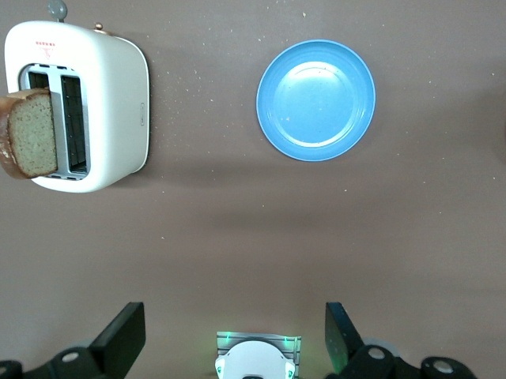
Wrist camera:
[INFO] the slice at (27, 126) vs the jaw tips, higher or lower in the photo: higher
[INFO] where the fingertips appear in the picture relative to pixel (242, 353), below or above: above
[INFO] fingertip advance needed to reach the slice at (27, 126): 21 cm
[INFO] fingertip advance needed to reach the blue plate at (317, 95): 38 cm
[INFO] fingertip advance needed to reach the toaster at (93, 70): 24 cm
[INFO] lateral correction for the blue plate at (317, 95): right
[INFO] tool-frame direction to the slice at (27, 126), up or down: up
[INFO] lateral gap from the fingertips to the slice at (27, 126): left: 26 cm
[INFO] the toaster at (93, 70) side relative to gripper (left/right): left
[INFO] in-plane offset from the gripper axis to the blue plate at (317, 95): right: 12 cm; up: 20 cm
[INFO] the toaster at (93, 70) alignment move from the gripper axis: left: 19 cm; up: 20 cm
